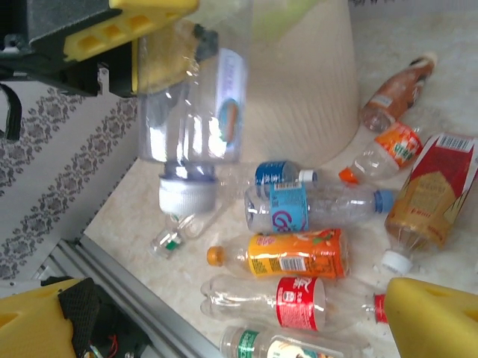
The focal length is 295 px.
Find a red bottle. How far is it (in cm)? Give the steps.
Pixel: (299, 302)
Opposite edges: (292, 327), (294, 276)
Size in pixels = sqrt((294 - 292)^2 + (327 - 276)^2) = 51 px
Physical size: about 5.8 cm
Distance = focal length * physical size / size in pixels = 295 * 5.8 / 51 = 33.5 cm
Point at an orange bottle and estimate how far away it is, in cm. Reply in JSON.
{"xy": [299, 254], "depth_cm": 37.0}
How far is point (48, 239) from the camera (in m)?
0.710
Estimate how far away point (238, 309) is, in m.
0.398
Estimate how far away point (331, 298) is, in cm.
38.0
